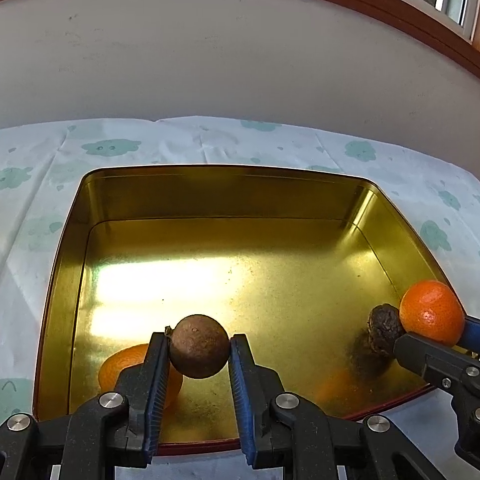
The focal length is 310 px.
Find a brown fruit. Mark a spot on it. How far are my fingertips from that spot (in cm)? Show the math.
Where the fingertips would meet: at (197, 342), depth: about 13.1 cm
Brown fruit: at (199, 339), depth: about 10.5 cm
Ahead = object depth - fingertip depth = 10.5 - 13.1 = -2.6 cm
Right of the fingertips: about 0.1 cm
Down from the fingertips: about -0.8 cm
Total distance = sqrt(ahead^2 + right^2 + down^2) = sqrt((-2.6)^2 + 0.1^2 + (-0.8)^2) = 2.7 cm
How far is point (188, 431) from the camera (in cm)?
13.8
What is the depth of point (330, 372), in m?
0.164
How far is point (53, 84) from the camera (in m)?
0.427
